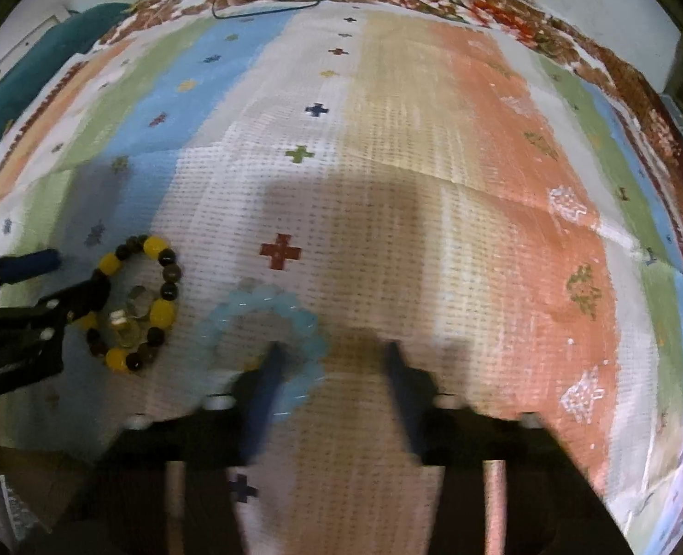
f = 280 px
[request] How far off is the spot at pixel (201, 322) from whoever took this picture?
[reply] Approximately 0.119 m.
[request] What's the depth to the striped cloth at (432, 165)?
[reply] Looks like 0.156 m.
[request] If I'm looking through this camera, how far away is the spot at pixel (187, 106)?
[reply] It's 0.181 m away.
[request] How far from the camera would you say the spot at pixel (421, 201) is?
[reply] About 0.144 m.
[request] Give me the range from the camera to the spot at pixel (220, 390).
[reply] Its depth is about 0.109 m.
